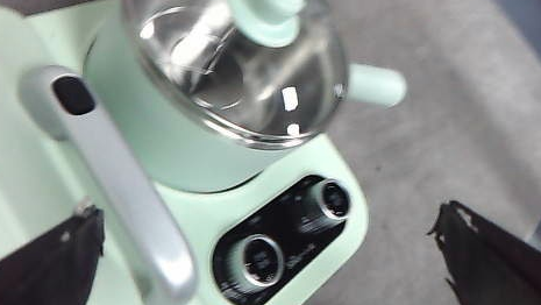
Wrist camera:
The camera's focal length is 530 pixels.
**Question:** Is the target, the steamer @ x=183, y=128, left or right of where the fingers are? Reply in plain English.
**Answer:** Compared with the jaws, the steamer @ x=183, y=128 is off to the left.

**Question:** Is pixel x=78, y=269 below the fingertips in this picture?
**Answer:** Yes.

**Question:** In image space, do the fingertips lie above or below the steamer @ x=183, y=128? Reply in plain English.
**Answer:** The fingertips appear below the steamer @ x=183, y=128 in the photo.

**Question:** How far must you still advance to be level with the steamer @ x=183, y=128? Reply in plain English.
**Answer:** The gripper's remaining advance to be level with the steamer @ x=183, y=128 is 16.2 centimetres.

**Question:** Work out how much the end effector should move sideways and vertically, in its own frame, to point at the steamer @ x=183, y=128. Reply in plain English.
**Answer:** The in-plane displacement from the gripper axis to the steamer @ x=183, y=128 amounts to 5.1 centimetres to the left and 5.0 centimetres down.

